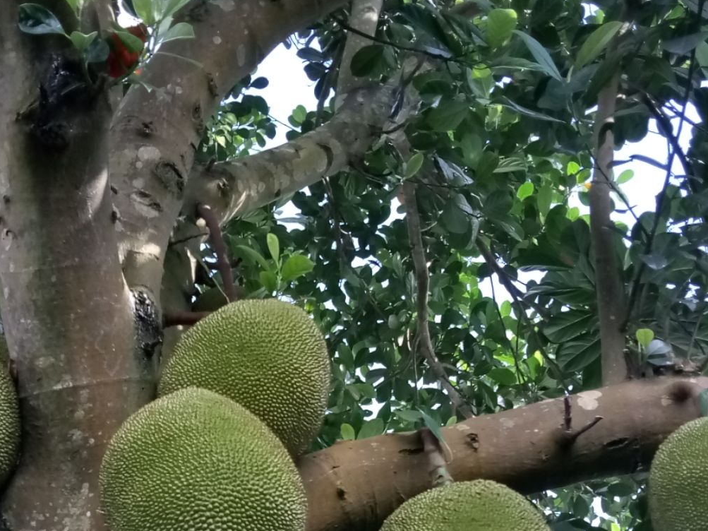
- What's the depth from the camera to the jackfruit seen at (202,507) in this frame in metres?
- 2.57 m
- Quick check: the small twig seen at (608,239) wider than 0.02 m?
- yes
